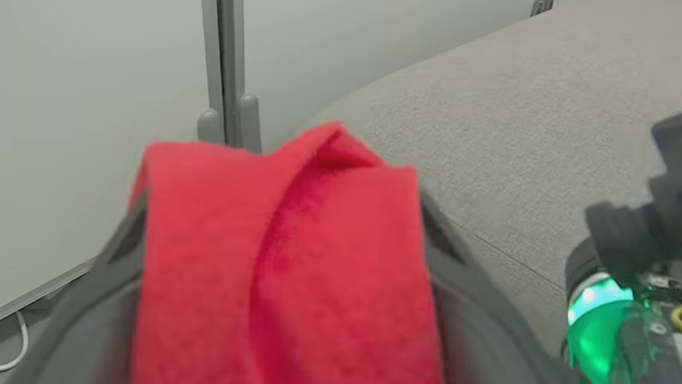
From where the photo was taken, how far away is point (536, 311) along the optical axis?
0.424 metres

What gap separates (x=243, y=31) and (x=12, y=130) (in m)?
0.354

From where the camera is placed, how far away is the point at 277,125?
3.110 ft

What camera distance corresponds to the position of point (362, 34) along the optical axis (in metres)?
1.004

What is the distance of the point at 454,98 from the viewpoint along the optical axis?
0.608 m

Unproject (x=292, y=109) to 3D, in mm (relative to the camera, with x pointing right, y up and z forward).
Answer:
(-88, 150, 956)

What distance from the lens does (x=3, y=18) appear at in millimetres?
527

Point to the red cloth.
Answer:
[277,345]

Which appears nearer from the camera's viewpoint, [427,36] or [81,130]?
[81,130]

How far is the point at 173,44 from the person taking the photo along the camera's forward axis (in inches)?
27.70

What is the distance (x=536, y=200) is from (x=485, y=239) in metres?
0.059

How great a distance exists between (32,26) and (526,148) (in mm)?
540

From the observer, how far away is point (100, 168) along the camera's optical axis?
27.84 inches

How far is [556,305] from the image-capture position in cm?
41.7

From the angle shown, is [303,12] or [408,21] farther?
[408,21]

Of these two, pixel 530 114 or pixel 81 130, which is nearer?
pixel 530 114

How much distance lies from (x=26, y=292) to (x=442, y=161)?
582 millimetres

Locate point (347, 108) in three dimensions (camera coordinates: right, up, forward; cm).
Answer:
(0.7, 9.8, 62.0)
